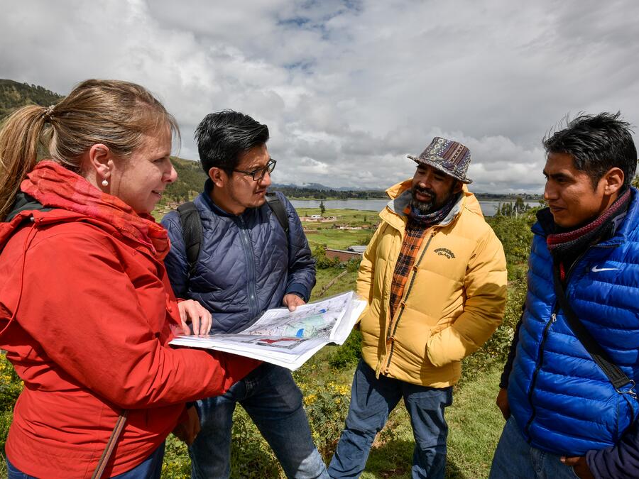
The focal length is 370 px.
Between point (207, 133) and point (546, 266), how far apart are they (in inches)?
80.3

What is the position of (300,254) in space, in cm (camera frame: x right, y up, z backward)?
(-14, -11, -261)

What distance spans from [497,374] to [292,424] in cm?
548

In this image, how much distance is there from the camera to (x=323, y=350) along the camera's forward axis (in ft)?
56.5

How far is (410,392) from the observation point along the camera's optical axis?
2.71 metres

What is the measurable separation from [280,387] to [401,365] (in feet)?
3.09

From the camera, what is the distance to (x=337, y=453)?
2.89 meters

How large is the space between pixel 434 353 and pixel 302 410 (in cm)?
96

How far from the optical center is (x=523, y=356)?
79.9 inches

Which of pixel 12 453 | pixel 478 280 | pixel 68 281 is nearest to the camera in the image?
pixel 68 281

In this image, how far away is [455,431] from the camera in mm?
4670

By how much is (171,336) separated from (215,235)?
2.49 ft

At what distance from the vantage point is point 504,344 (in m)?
7.07

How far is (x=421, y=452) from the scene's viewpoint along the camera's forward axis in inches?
108

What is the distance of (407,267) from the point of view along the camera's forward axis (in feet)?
8.91

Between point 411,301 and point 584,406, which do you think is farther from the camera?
point 411,301

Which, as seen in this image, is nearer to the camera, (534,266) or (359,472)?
(534,266)

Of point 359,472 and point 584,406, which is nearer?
point 584,406

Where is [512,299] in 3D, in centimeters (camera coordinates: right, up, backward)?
(439, -137, -853)

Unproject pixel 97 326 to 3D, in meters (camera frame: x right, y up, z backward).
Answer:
(-0.67, -0.27, -1.10)

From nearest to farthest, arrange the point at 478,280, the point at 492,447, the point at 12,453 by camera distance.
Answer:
1. the point at 12,453
2. the point at 478,280
3. the point at 492,447

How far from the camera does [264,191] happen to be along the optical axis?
2267 mm

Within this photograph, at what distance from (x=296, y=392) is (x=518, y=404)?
1.25 meters
